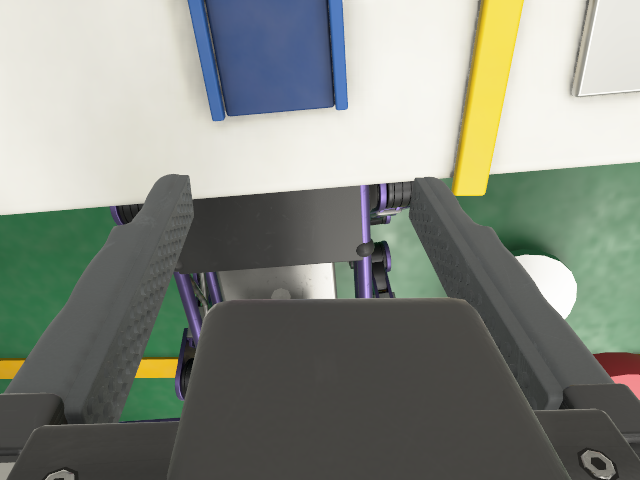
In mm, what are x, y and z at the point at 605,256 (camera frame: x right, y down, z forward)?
(881, 51, 1391)

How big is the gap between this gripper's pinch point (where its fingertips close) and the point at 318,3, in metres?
0.226

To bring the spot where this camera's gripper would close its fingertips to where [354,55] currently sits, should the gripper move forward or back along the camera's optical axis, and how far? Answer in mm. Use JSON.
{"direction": "forward", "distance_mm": 190}

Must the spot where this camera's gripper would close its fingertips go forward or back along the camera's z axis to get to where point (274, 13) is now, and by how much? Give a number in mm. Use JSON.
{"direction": "forward", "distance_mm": 165}

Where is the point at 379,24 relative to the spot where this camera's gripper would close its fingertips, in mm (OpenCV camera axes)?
(52, -150, 179)

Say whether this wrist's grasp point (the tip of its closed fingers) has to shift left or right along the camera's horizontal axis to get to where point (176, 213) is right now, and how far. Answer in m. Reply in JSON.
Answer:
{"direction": "left", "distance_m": 0.039}

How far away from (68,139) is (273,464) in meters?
0.428

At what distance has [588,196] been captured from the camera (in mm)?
1287

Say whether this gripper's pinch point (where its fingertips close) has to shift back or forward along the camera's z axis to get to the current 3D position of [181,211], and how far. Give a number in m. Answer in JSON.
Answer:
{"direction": "back", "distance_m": 0.021}

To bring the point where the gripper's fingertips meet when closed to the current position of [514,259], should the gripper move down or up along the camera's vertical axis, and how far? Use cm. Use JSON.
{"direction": "down", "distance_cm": 2.1}

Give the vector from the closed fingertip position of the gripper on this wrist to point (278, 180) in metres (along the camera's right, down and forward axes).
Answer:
(-0.032, -0.038, 0.243)

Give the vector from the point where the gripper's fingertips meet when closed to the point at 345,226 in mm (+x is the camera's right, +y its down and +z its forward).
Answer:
(45, -4, 522)

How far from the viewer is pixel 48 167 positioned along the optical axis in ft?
1.320

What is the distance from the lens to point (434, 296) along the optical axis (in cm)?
146.2

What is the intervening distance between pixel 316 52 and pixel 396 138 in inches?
3.94

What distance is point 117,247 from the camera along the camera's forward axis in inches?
4.60

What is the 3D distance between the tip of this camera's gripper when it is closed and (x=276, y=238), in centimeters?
53.5

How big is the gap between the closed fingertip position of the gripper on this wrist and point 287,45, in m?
0.221

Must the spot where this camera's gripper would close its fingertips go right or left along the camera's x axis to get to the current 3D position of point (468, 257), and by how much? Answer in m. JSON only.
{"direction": "right", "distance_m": 0.046}

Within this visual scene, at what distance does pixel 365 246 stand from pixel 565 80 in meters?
0.386
